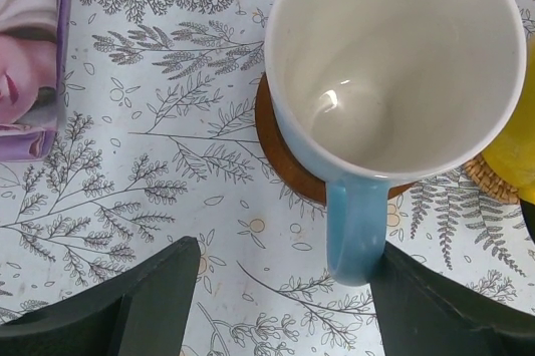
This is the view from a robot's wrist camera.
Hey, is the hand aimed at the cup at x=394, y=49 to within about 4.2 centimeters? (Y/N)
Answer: N
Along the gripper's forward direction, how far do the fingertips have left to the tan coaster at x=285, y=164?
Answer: 7.2 centimeters
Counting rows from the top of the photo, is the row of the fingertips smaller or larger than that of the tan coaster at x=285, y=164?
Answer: larger
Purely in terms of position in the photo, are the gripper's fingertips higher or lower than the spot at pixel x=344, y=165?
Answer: lower
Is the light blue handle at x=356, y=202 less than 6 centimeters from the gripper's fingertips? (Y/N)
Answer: Y
